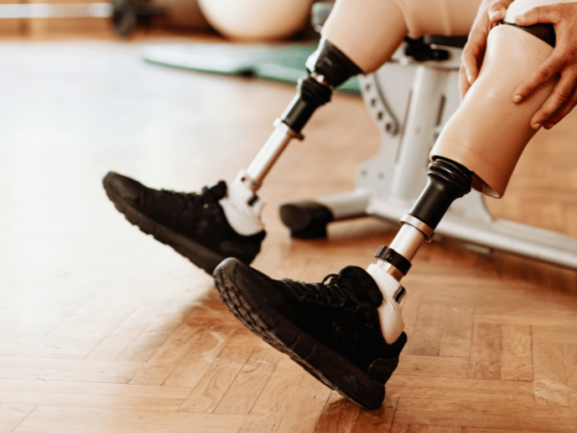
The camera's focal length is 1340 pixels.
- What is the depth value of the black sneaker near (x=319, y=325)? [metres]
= 1.76
